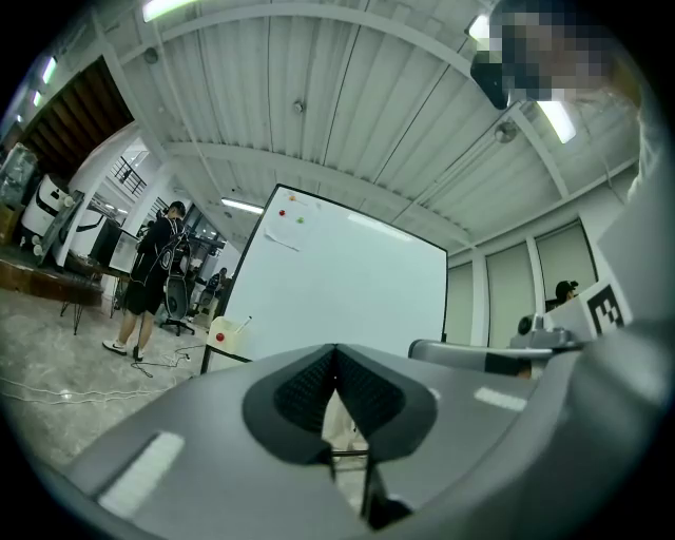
Question: Which of these is closer to the viewer: the spot at pixel x=464, y=304 or the spot at pixel x=329, y=268?
Answer: spot at pixel x=329, y=268

Question: What is the distance between the spot at pixel x=349, y=157 and the spot at pixel x=464, y=304, measured point to point? [cm] Leave out the unit.
Answer: 280

Question: please estimate depth for the spot at pixel x=349, y=157
[cm] Leave out the unit.
Answer: 159

Question: Give the depth of the spot at pixel x=474, y=341 relative to the camera. [cm] Leave out the unit.
Answer: 176

Question: Compute the depth of the spot at pixel x=198, y=223 in camera coordinates. [cm] Leave out the unit.
Answer: 376

